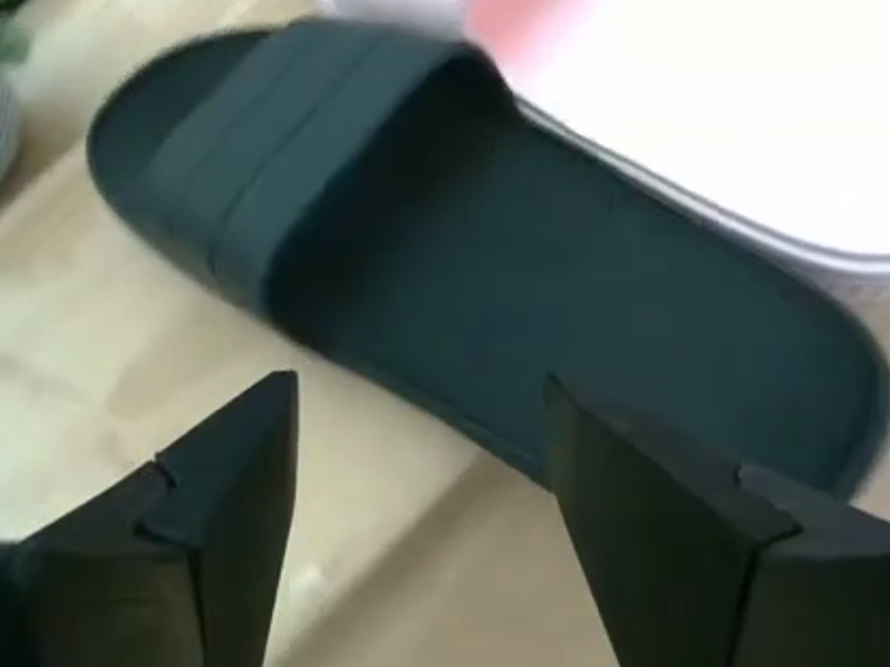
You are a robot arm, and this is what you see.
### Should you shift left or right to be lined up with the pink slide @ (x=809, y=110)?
Right.

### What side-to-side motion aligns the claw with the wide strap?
3.0 centimeters left.

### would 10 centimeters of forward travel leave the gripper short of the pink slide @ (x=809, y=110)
No.

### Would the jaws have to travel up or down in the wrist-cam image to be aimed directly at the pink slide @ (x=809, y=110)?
Up.

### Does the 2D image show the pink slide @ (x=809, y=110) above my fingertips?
Yes.

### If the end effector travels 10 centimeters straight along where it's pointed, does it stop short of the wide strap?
No.

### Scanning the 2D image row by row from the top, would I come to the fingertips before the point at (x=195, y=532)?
Yes.

